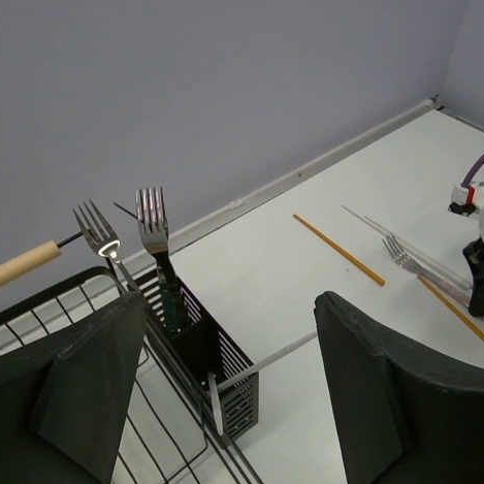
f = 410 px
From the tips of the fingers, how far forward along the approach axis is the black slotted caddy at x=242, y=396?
Roughly 4 centimetres
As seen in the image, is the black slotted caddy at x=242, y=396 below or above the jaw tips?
Below
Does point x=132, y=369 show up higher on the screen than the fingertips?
No
